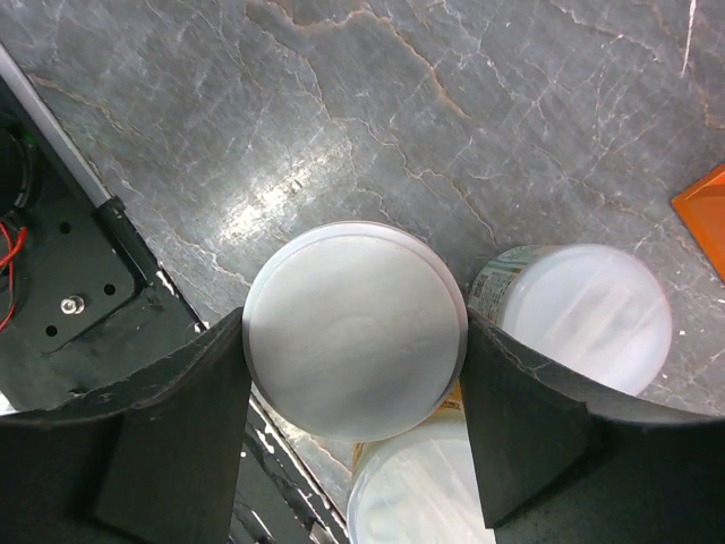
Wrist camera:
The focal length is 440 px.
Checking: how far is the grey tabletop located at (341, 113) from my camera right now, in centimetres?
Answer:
~23.7 centimetres
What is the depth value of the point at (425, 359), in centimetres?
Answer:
~13.2 centimetres
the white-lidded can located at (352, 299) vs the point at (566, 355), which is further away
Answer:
the point at (566, 355)
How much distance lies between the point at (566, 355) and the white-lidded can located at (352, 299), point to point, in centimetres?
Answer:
~9.8 centimetres
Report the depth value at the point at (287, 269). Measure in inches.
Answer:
~5.1 inches
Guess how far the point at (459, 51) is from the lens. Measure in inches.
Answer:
~9.2 inches
